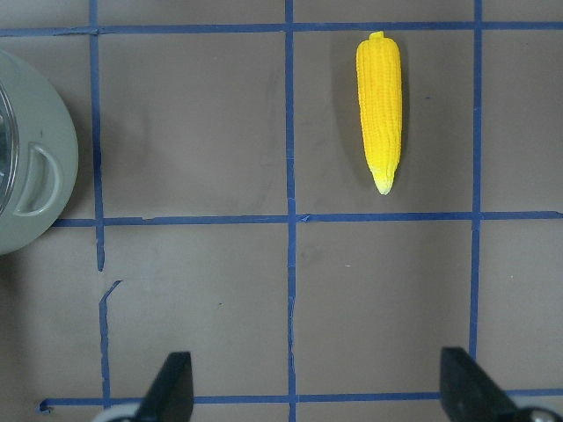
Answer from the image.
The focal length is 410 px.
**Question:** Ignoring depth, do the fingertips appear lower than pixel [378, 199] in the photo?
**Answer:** Yes.

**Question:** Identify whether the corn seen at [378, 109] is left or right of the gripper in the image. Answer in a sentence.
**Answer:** With respect to the fingers, the corn seen at [378, 109] is located on the right.

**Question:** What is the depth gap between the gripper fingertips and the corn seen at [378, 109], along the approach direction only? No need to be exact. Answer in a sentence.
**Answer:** Depth-wise, along the approach, the corn seen at [378, 109] lies in front of the fingers by 33 cm.

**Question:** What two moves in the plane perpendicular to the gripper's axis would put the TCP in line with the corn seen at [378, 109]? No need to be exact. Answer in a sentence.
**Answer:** The sideways and vertical offset from the gripper's axis to the corn seen at [378, 109] is 10 cm to the right and 14 cm up.

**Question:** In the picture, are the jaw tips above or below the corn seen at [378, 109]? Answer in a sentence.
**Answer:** In the picture, the jaw tips are below the corn seen at [378, 109].

